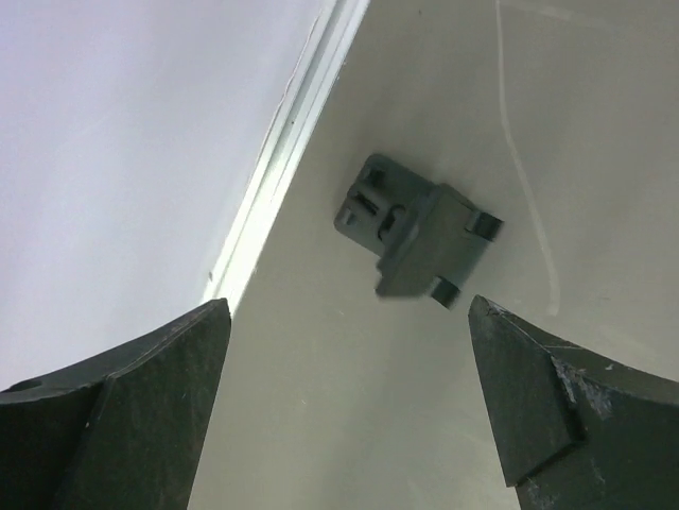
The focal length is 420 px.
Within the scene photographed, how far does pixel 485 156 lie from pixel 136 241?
266 millimetres

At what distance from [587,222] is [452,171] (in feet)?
0.346

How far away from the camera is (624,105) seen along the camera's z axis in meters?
0.290

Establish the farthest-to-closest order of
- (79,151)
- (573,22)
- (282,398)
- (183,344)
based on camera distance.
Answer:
(282,398), (573,22), (79,151), (183,344)

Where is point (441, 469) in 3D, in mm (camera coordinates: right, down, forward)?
(83, 182, 352)

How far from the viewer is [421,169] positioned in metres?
0.328

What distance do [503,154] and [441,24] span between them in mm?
109

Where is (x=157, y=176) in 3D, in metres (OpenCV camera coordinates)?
(-0.128, -0.054, 0.283)

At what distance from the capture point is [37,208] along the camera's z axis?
21.3 cm

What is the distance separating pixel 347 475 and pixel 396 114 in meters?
0.316

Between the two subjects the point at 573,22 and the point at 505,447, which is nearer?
the point at 505,447

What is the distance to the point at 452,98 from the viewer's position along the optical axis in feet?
1.039

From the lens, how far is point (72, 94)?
0.656ft

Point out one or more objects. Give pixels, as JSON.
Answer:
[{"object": "dark phone stand", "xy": [415, 238]}]

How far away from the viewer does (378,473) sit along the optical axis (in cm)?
36.6

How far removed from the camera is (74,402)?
67 mm

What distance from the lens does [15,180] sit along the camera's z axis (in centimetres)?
19.5

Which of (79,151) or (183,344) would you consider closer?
(183,344)
